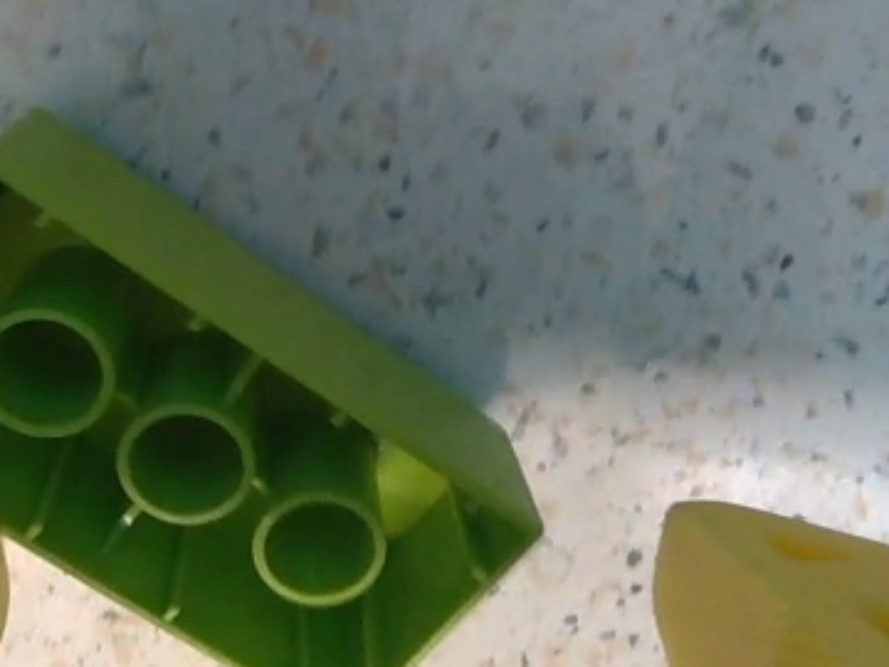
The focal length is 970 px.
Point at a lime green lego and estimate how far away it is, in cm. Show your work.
Pixel: (206, 384)
Opposite edges: (94, 585), (298, 287)
Size in the image = sqrt((298 - 94)**2 + (585 - 287)**2) = 361 px
Physical size ~ 3.7 cm
Depth = focal length * physical size / size in the image = 970 * 3.7 / 361 = 9.9 cm
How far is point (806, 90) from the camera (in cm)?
10.5
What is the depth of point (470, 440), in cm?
10.4
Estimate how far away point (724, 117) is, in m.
0.105
